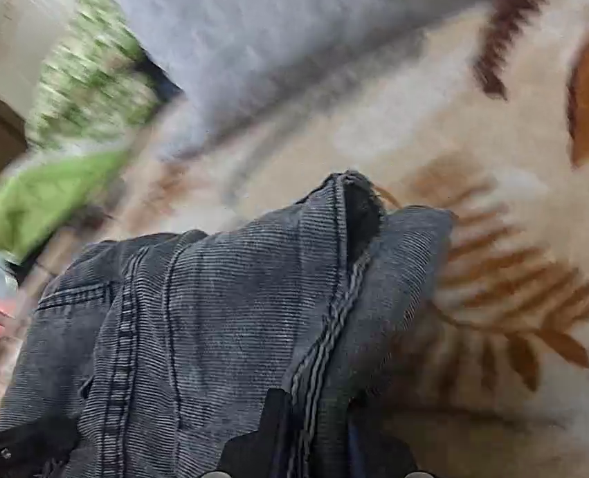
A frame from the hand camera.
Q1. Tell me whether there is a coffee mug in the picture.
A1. No, there is no coffee mug in view.

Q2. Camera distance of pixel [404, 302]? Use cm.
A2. 12.7

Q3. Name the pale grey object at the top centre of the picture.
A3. A pillow or cushion

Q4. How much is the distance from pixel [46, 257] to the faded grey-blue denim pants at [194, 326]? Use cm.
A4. 57.7

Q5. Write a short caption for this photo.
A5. Gripper reaching for folded denim on a bed

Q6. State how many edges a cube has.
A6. Twelve

